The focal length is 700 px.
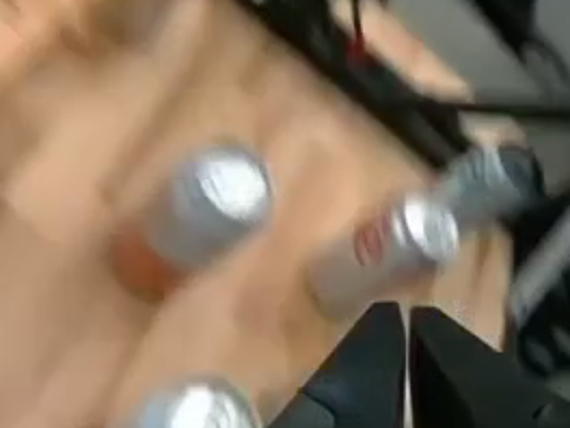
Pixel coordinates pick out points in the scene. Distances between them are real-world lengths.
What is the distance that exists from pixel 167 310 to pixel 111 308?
0.041 meters

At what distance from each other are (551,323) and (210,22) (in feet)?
1.784

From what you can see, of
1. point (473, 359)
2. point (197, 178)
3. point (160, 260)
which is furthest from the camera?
point (160, 260)

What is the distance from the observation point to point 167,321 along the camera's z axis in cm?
49.6

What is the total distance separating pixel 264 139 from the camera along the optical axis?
63.0 cm

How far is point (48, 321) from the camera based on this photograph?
17.76 inches

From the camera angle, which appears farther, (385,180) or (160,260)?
(385,180)

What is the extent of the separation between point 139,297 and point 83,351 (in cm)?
5.5

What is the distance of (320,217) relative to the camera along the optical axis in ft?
2.061

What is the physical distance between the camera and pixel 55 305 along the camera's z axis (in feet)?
1.500

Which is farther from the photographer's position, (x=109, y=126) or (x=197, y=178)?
(x=109, y=126)

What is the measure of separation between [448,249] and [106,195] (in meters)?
0.251

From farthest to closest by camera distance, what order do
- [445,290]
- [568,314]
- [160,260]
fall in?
[568,314]
[445,290]
[160,260]

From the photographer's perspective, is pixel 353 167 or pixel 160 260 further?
pixel 353 167

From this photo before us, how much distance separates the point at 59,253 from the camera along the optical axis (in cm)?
47.5

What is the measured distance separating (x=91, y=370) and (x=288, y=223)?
0.216m

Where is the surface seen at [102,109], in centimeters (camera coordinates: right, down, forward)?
(-13.8, -8.0, 54.6)

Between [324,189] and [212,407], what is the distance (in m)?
0.324

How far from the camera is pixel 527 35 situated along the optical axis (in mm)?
918

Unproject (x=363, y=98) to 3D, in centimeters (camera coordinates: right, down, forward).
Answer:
(8.3, -11.9, 72.1)

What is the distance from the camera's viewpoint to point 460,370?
79 millimetres

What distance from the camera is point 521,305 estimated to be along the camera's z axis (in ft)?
2.376

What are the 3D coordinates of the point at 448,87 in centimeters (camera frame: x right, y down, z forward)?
(20.1, -15.5, 84.5)
